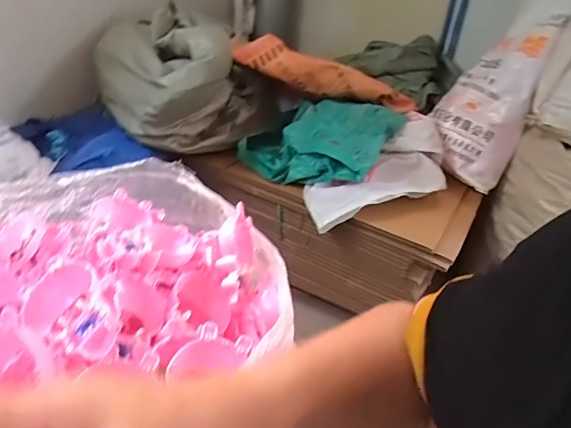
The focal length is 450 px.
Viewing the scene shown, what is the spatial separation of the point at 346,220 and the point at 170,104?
0.624 metres

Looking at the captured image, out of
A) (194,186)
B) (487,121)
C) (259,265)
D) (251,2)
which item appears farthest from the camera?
(251,2)

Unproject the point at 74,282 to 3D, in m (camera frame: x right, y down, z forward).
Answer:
(-0.170, 0.055, 0.360)

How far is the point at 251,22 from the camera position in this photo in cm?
232.7

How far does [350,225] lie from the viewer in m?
1.321

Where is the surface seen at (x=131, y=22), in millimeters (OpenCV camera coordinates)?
(-543, -675, 1574)

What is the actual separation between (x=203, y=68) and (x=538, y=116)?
3.194ft

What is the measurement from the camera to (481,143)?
150.5cm

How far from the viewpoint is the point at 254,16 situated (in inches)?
92.07

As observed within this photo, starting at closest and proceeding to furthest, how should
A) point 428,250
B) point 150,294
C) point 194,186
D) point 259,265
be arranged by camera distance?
point 150,294, point 259,265, point 194,186, point 428,250

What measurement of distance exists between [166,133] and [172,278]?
1.091m

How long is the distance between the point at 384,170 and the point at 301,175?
10.95 inches

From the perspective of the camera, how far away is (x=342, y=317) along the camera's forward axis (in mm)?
1600

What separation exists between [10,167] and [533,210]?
156.9 cm

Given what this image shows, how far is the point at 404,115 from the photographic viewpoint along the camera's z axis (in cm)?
166.1

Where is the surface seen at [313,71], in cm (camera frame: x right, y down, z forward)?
(9.6, -48.8, 153.2)

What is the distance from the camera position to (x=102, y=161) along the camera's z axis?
4.126 feet

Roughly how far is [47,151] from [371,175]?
983 mm

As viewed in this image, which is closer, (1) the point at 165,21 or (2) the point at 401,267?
(2) the point at 401,267

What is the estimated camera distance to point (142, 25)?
157.5 centimetres

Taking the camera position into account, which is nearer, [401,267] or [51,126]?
[401,267]

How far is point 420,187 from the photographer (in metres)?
1.377
